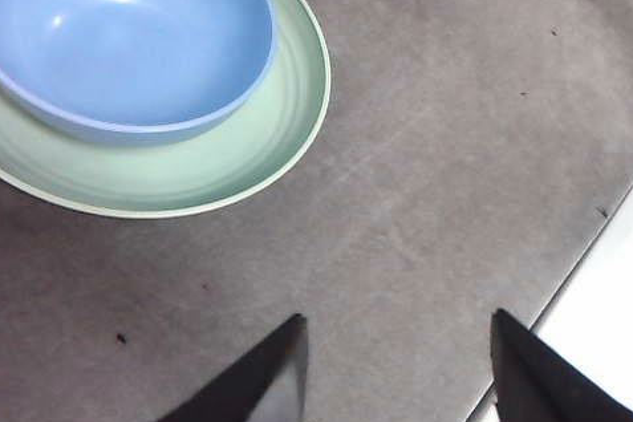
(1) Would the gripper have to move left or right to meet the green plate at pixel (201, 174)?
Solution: left
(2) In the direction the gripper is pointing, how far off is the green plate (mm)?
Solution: 192
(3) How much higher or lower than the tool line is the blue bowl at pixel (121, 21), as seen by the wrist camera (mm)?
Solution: 38 up
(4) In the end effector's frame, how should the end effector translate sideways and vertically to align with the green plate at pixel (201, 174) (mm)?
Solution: 105 left, 34 down
